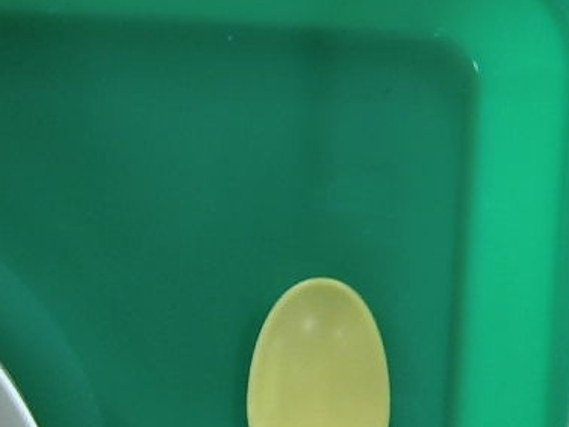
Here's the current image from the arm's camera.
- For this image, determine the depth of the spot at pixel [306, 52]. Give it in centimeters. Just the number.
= 16.8
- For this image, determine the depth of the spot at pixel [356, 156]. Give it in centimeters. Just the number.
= 17.1
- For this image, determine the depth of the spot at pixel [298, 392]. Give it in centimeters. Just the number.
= 16.2
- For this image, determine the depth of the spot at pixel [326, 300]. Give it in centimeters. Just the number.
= 16.6
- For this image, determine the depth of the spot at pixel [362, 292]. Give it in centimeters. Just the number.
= 17.3
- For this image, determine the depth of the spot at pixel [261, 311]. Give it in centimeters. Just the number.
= 17.0
